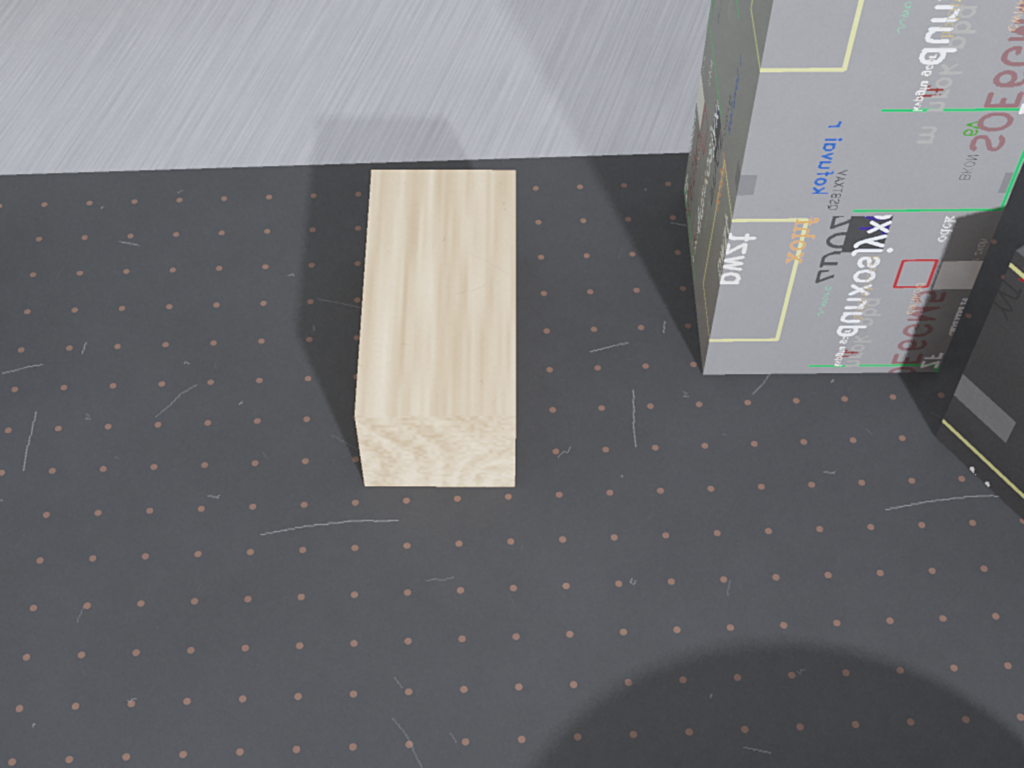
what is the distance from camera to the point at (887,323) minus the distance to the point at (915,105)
0.072 m
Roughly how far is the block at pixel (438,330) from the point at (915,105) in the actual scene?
0.139 m
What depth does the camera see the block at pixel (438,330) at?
0.427 m
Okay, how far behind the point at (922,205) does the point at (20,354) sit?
0.066 m
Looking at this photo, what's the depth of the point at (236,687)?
0.407 m
